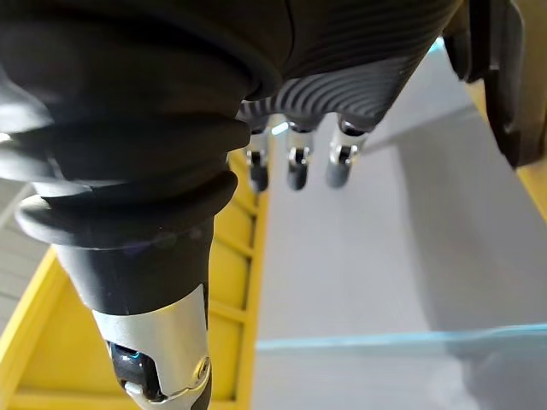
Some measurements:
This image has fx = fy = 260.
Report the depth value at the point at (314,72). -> I'd estimate 8.0 centimeters.
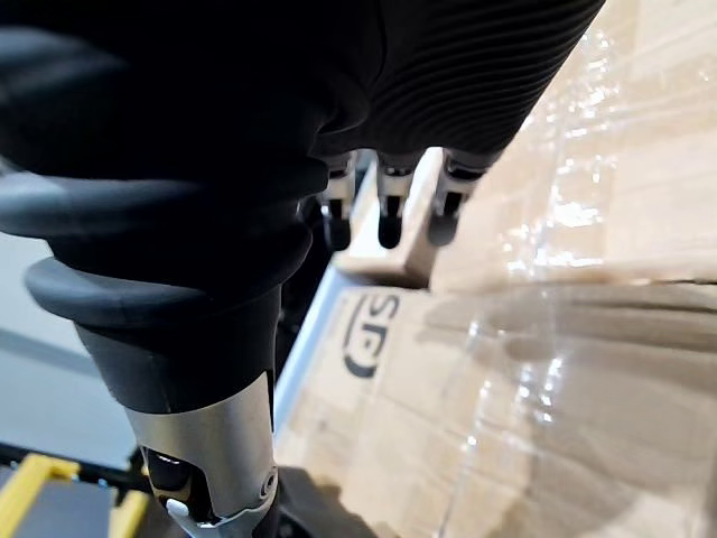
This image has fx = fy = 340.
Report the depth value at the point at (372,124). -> I'd estimate 8.3 centimeters.
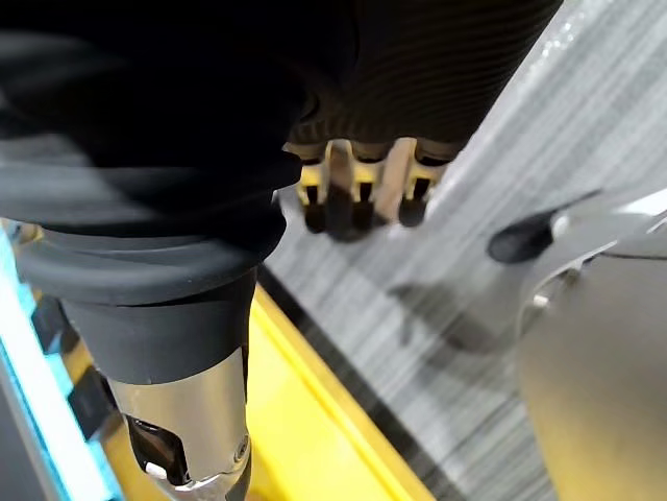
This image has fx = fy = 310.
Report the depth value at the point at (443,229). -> I'd estimate 54.4 centimeters.
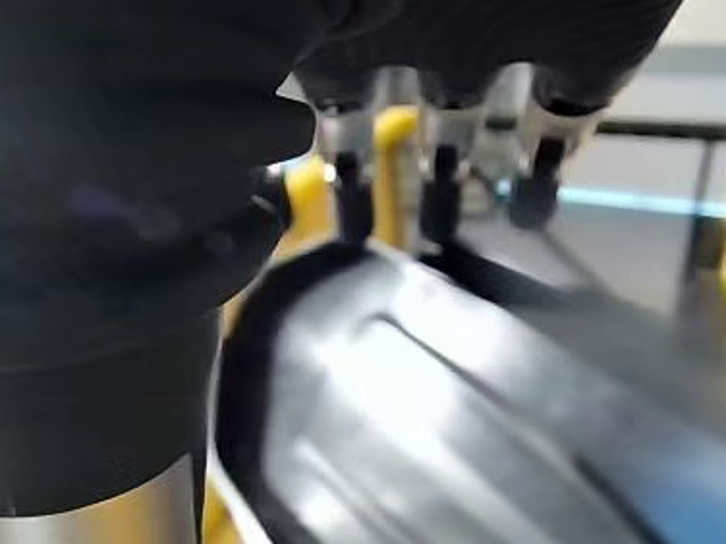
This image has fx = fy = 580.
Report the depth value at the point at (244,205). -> I'd estimate 7.0 centimeters.
